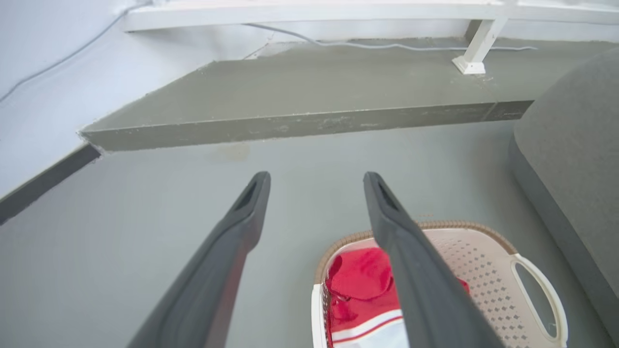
Question: Please tell me whether the basket at <478, 251> or the raised concrete step at <300, 126> is farther from the camera.
Answer: The farther one is the raised concrete step.

Question: Find the depth of point <121, 74>. (Unit: millimetres) Roughly is fine.
Answer: Approximately 514 mm.

Question: So how far is the raised concrete step at <300, 126> from the basket at <478, 251>? (Unit: millimetres) Roughly is fine.
Answer: roughly 430 mm

Question: What distance is point <136, 284> from the camera at? (Unit: millimetres) Roughly is fine.
Answer: The camera is 410 mm from point <136, 284>.

Question: What distance separates point <542, 199> from the camera? (Unit: millimetres) Roughly is fine.
Answer: 438 mm from the camera.

Question: Is point <337, 38> at less than 1700 mm from the camera? True or false?
Answer: True

Question: How far does the camera sit from point <169, 213>? (Unit: millimetres) Roughly is fine.
Answer: Approximately 487 mm.

